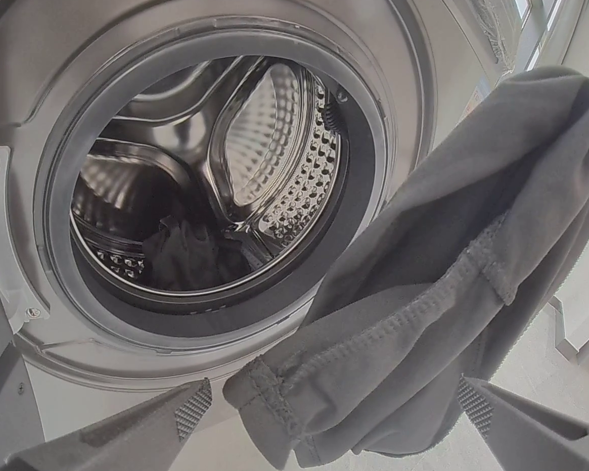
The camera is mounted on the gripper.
distance camera to the drum at (x=259, y=146): 526 mm
sensor-to-spot at pixel (x=159, y=308) distance: 287 mm
depth at the spot at pixel (x=391, y=158): 278 mm
